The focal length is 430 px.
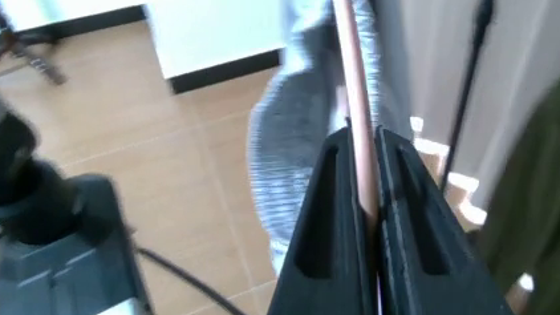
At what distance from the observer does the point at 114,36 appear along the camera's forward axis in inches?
93.66

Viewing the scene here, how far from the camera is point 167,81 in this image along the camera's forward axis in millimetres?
2020

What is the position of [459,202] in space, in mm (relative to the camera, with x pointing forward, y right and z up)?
(1298, 563, -143)

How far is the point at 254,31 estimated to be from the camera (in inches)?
81.91

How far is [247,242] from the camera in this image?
1371mm

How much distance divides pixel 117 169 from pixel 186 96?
431 millimetres

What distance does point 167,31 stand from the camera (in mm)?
1947

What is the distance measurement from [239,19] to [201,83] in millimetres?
351

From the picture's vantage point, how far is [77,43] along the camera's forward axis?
2.399 metres

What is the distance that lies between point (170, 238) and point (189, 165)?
309 millimetres

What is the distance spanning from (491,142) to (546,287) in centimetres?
61.6

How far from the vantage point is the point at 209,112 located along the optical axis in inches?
71.56

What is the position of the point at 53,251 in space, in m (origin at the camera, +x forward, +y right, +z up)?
(0.524, -0.257, -0.108)

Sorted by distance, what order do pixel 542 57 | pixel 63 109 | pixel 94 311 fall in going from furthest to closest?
1. pixel 63 109
2. pixel 542 57
3. pixel 94 311

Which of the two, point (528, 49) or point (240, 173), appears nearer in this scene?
point (528, 49)

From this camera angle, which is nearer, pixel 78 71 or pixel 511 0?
pixel 511 0

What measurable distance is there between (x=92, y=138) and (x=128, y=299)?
1.526 meters

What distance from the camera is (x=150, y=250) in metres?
1.425

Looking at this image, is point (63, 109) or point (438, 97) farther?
point (63, 109)

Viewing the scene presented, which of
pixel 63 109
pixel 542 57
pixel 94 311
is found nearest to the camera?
pixel 94 311

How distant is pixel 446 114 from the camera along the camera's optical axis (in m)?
1.203

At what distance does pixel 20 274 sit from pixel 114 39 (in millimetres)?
2072

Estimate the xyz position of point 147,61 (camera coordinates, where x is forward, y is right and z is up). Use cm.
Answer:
(215.5, -62.4, 45.6)
